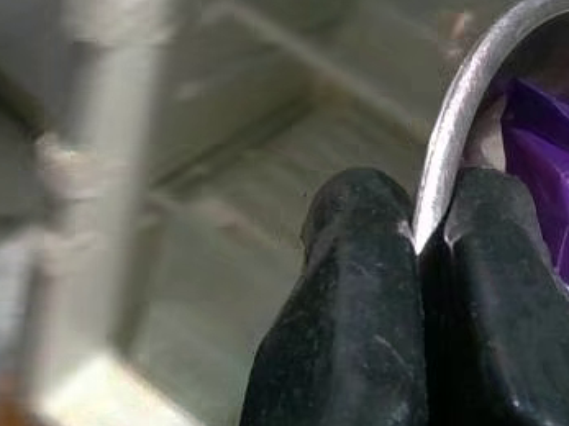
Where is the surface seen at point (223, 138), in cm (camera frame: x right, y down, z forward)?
(-5.1, -6.4, 57.3)

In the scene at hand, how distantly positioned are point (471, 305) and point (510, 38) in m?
0.06

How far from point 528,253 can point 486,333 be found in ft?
0.04

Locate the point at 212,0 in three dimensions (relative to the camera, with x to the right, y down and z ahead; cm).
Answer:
(-4.5, -13.5, 42.0)

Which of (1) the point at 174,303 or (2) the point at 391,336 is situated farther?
(1) the point at 174,303

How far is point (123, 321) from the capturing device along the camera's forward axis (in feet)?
2.07

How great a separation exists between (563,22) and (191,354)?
52.1 centimetres

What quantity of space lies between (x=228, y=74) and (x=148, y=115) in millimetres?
82

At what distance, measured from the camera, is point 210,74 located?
0.48 metres

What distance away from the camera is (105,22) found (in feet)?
1.20

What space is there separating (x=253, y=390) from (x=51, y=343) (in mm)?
537

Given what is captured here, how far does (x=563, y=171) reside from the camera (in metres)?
0.12

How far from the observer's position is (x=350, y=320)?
61 mm

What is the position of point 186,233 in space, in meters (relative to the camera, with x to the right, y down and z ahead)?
(-0.075, 0.015, 0.530)

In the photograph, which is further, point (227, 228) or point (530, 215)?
point (227, 228)

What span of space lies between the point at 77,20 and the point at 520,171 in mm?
306

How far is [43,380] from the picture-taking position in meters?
0.60

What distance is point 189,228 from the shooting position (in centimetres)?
52.5

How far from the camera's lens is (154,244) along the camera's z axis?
1.824ft

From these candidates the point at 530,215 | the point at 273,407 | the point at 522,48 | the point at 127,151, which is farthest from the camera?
the point at 127,151

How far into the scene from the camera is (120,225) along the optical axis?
51.9 cm

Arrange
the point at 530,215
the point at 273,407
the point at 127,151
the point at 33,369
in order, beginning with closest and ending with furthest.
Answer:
the point at 273,407 < the point at 530,215 < the point at 127,151 < the point at 33,369
